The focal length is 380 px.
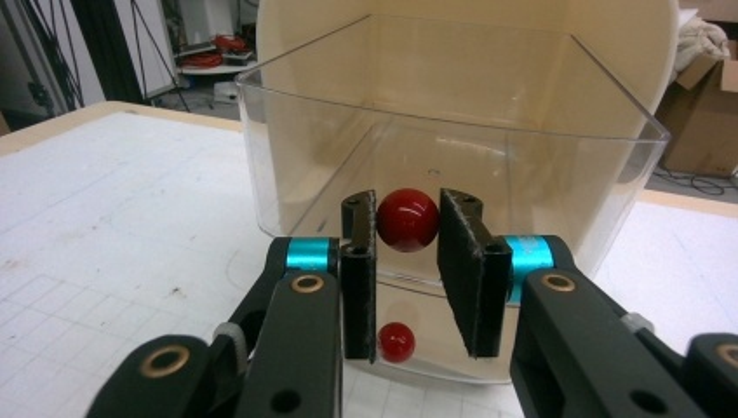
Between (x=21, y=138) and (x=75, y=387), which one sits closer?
(x=75, y=387)

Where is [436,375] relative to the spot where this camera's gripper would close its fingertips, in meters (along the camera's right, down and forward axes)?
(0.028, 0.084, 0.093)

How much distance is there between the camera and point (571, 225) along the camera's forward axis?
133 millimetres

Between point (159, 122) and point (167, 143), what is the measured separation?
0.074 metres

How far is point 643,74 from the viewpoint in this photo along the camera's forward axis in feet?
0.400

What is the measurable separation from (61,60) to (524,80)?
119.4 centimetres

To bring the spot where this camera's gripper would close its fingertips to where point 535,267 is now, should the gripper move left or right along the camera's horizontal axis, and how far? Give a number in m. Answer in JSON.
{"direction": "right", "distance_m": 0.025}

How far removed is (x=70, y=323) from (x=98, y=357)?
0.125 ft

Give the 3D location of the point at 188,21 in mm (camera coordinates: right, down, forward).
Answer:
(-1279, -1330, 2677)

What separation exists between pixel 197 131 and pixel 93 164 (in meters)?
0.121

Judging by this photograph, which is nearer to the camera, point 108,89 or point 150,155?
point 150,155

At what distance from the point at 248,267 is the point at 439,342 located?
155 millimetres

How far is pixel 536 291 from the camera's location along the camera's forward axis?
0.216 ft

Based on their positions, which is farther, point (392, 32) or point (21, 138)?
point (21, 138)

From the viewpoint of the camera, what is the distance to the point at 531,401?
2.63 inches

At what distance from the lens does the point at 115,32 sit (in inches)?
43.96

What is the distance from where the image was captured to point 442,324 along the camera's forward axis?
0.176m

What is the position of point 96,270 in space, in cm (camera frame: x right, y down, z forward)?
(-19.4, 4.5, 26.9)

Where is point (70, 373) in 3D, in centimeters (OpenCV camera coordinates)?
(-16.2, 9.0, 20.5)

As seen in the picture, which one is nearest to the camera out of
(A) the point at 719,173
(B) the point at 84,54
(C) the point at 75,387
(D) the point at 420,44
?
(C) the point at 75,387

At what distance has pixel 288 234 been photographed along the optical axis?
6.96 inches

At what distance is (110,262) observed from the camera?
0.277 m

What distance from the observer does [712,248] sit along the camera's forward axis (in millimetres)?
317

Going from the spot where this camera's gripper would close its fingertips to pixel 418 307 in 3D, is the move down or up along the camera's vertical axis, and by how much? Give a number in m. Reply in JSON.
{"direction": "down", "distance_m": 0.038}

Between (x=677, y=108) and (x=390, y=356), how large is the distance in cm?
205.5

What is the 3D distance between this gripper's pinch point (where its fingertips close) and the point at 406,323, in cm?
7.6

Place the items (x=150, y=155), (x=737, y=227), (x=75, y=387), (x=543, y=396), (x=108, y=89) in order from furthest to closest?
(x=108, y=89)
(x=150, y=155)
(x=737, y=227)
(x=75, y=387)
(x=543, y=396)
